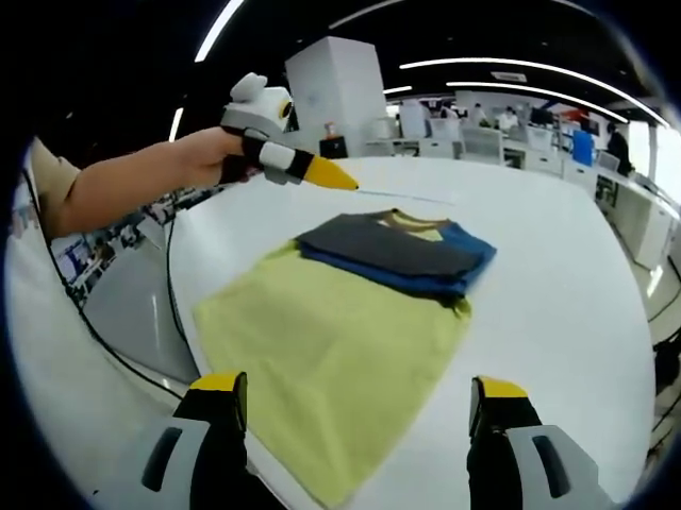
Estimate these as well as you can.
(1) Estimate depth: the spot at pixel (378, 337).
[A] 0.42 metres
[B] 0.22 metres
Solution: [B]
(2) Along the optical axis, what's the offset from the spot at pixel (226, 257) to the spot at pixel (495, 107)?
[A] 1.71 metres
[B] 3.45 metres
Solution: [B]
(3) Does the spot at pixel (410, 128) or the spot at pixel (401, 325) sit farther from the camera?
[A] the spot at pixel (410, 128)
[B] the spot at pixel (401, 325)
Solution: [A]
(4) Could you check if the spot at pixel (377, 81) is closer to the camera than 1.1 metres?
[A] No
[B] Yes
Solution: [A]
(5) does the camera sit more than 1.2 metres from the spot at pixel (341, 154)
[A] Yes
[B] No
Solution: [A]
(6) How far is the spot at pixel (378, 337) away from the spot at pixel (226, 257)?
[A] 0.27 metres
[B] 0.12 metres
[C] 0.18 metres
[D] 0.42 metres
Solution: [D]
